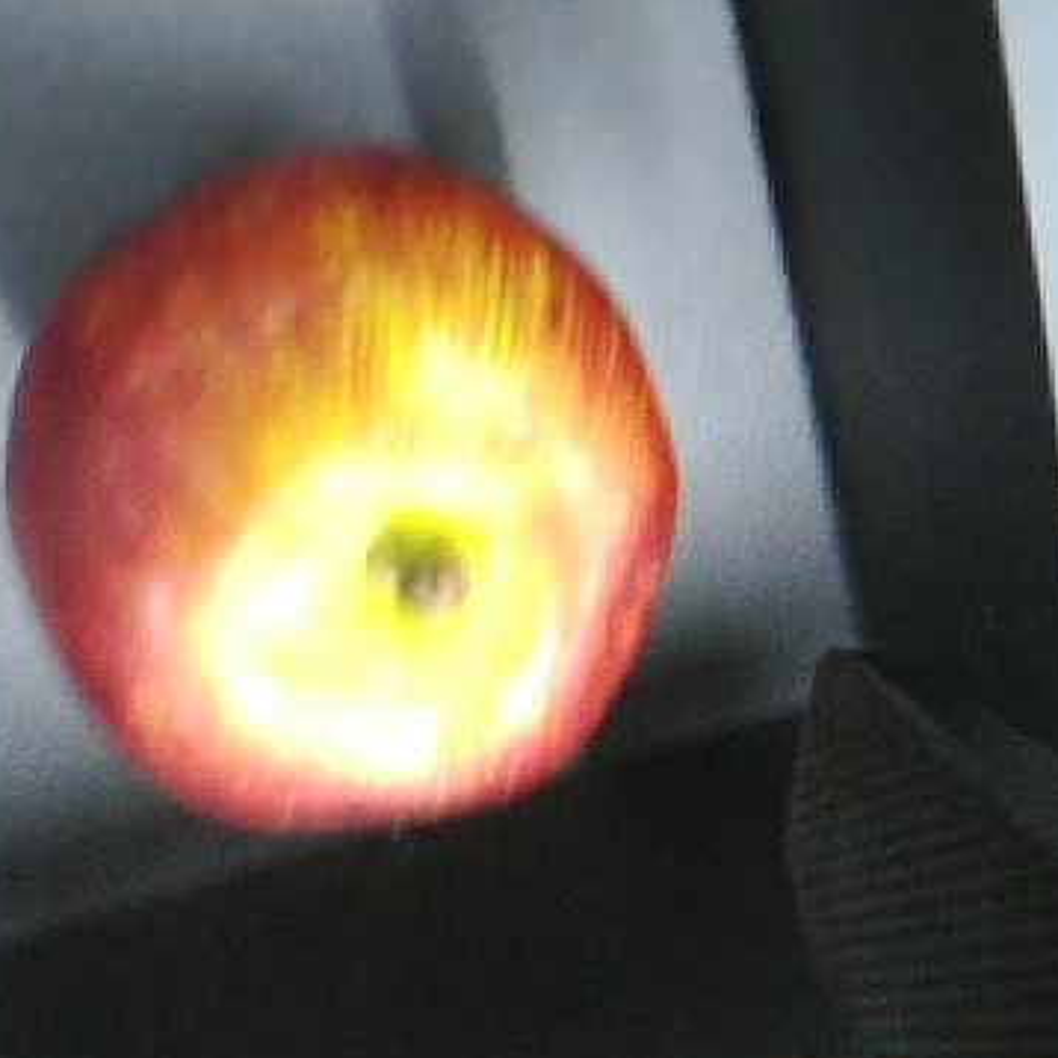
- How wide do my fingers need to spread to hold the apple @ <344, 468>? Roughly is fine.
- 7 centimetres.
